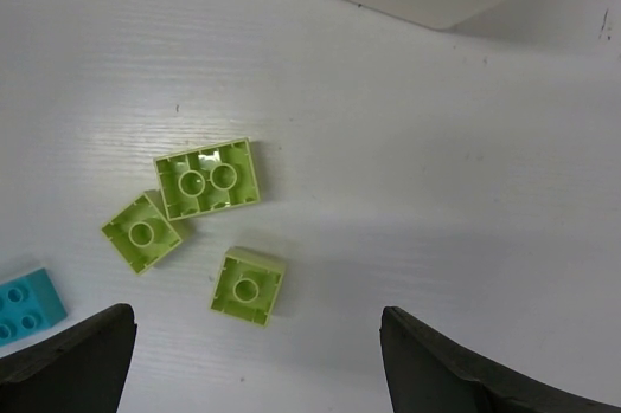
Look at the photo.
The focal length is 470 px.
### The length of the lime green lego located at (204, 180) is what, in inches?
1.8 inches

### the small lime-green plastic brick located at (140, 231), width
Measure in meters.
0.029 meters

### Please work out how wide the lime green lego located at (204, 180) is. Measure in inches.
1.2 inches

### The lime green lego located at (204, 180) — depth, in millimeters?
227 millimeters

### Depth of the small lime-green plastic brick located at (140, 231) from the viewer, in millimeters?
239 millimeters

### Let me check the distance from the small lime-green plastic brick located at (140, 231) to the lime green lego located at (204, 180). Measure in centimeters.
4.4 centimeters

